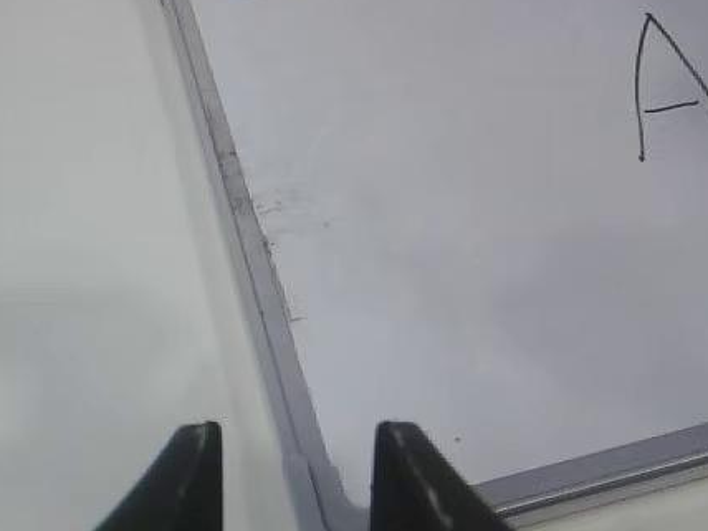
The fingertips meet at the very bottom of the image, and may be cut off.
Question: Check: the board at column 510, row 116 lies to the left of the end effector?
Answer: no

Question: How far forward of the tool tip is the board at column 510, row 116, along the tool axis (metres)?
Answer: 0.340 metres more.

